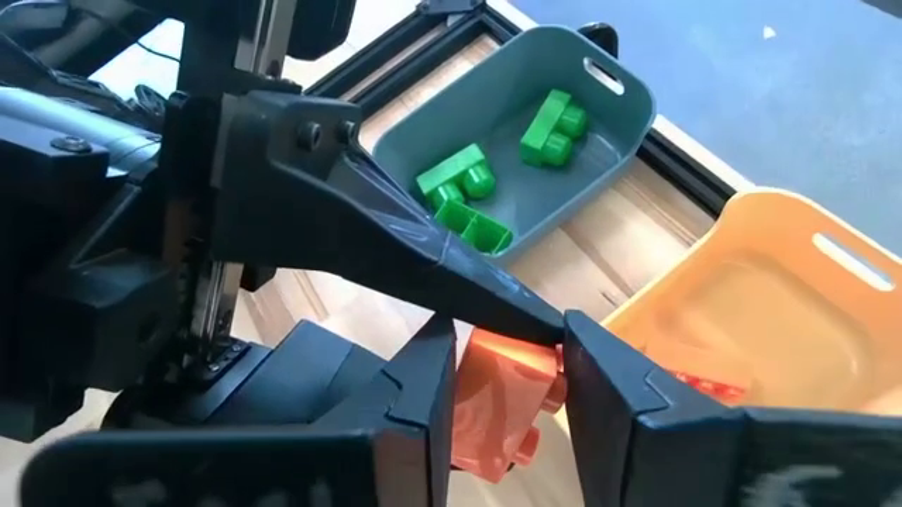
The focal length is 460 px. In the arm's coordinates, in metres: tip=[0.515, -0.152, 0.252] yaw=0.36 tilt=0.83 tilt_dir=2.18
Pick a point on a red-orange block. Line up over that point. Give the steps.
Red-orange block: pixel (498, 397)
Going straight down, the gripper lands at: (503, 332)
Offset right in the picture ≈ -0.002 m
Offset up in the picture ≈ -0.015 m
Picture right, in the arm's axes = (cos(yaw), sin(yaw)) = (cos(0.36), sin(0.36)) = (0.936, 0.352)
Picture up, in the arm's axes = (-sin(yaw), cos(yaw)) = (-0.352, 0.936)
Move = offset right × picture right + offset up × picture up = -0.002 × (0.936, 0.352) + (-0.015) × (-0.352, 0.936) = (0.003, -0.015) m
New position = tip + move = (0.515, -0.152) + (0.003, -0.015) = (0.518, -0.167) m
Length of the move = √(0.003² + (-0.015)²) = 0.015 m
Lined up to begin with (within 0.02 m)? 0.015 < 0.02, so yes
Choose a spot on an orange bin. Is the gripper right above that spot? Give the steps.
Orange bin: pixel (761, 324)
Going straight down, the gripper lands at: (503, 332)
Offset right in the picture ≈ 0.141 m
Offset up in the picture ≈ 0.063 m
Picture right, in the arm's axes = (cos(yaw), sin(yaw)) = (cos(0.36), sin(0.36)) = (0.936, 0.352)
Picture up, in the arm's axes = (-sin(yaw), cos(yaw)) = (-0.352, 0.936)
Move = offset right × picture right + offset up × picture up = 0.141 × (0.936, 0.352) + 0.063 × (-0.352, 0.936) = (0.110, 0.109) m
New position = tip + move = (0.515, -0.152) + (0.110, 0.109) = (0.625, -0.043) m
Length of the move = √(0.110² + 0.109²) = 0.155 m
Lined up (within 0.02 m)? 0.155 ≥ 0.02, so no
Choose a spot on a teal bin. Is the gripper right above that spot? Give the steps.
Teal bin: pixel (493, 106)
Going straight down, the gripper lands at: (503, 332)
Offset right in the picture ≈ -0.037 m
Offset up in the picture ≈ 0.273 m
Picture right, in the arm's axes = (cos(yaw), sin(yaw)) = (cos(0.36), sin(0.36)) = (0.936, 0.352)
Picture up, in the arm's axes = (-sin(yaw), cos(yaw)) = (-0.352, 0.936)
Move = offset right × picture right + offset up × picture up = -0.037 × (0.936, 0.352) + 0.273 × (-0.352, 0.936) = (-0.131, 0.243) m
New position = tip + move = (0.515, -0.152) + (-0.131, 0.243) = (0.384, 0.091) m
Length of the move = √((-0.131)² + 0.243²) = 0.276 m
Lined up (within 0.02 m)? 0.276 ≥ 0.02, so no
